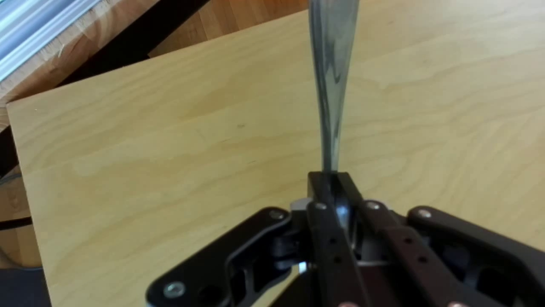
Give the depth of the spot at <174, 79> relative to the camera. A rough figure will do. Roughly 256 mm
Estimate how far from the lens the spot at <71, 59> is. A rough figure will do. Roughly 275 mm
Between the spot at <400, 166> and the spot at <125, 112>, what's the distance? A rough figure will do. Roughly 223 mm
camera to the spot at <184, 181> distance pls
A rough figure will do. Roughly 243 mm
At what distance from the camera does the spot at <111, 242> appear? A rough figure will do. Roughly 235 mm
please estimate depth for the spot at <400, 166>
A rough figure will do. Roughly 245 mm
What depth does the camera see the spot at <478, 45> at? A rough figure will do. Roughly 262 mm
